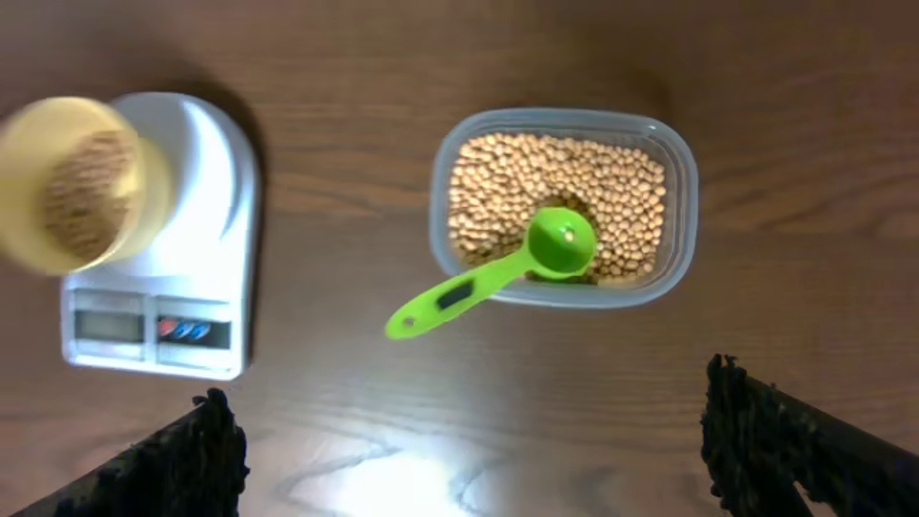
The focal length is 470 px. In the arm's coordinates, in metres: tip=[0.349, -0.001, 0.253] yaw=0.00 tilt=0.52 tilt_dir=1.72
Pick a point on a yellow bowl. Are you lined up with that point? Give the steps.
Yellow bowl: at (43, 134)
Spot straight below the gripper: (487, 331)
Offset right in the picture ≈ -0.305 m
Offset up in the picture ≈ 0.137 m
Picture right, in the arm's axes = (cos(yaw), sin(yaw)) = (cos(0.00), sin(0.00)) = (1.000, 0.000)
Picture up, in the arm's axes = (-sin(yaw), cos(yaw)) = (0.000, 1.000)
Move = offset right · picture right + offset up · picture up = -0.305 · (1.000, 0.000) + 0.137 · (0.000, 1.000) = (-0.305, 0.137) m
Goal = tip + move = (0.349, -0.001) + (-0.305, 0.137) = (0.044, 0.136) m
Distance to move = √((-0.305)² + 0.137²) = 0.334 m
Lined up (within 0.02 m)? 0.334 ≥ 0.02, so no
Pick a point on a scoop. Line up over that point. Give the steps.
Scoop: at (556, 252)
Spot straight below the gripper: (487, 331)
Offset right in the picture ≈ 0.045 m
Offset up in the picture ≈ 0.055 m
Picture right, in the arm's axes = (cos(yaw), sin(yaw)) = (cos(0.00), sin(0.00)) = (1.000, 0.000)
Picture up, in the arm's axes = (-sin(yaw), cos(yaw)) = (0.000, 1.000)
Move = offset right · picture right + offset up · picture up = 0.045 · (1.000, 0.000) + 0.055 · (0.000, 1.000) = (0.045, 0.055) m
Goal = tip + move = (0.349, -0.001) + (0.045, 0.055) = (0.394, 0.054) m
Distance to move = √(0.045² + 0.055²) = 0.071 m
Lined up before moving (within 0.02 m)? 0.071 ≥ 0.02, so no
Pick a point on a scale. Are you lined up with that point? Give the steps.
Scale: at (154, 306)
Spot straight below the gripper: (487, 331)
Offset right in the picture ≈ -0.263 m
Offset up in the picture ≈ 0.017 m
Picture right, in the arm's axes = (cos(yaw), sin(yaw)) = (cos(0.00), sin(0.00)) = (1.000, 0.000)
Picture up, in the arm's axes = (-sin(yaw), cos(yaw)) = (0.000, 1.000)
Move = offset right · picture right + offset up · picture up = -0.263 · (1.000, 0.000) + 0.017 · (0.000, 1.000) = (-0.263, 0.017) m
Goal = tip + move = (0.349, -0.001) + (-0.263, 0.017) = (0.086, 0.016) m
Distance to move = √((-0.263)² + 0.017²) = 0.264 m
Lined up (within 0.02 m)? 0.264 ≥ 0.02, so no
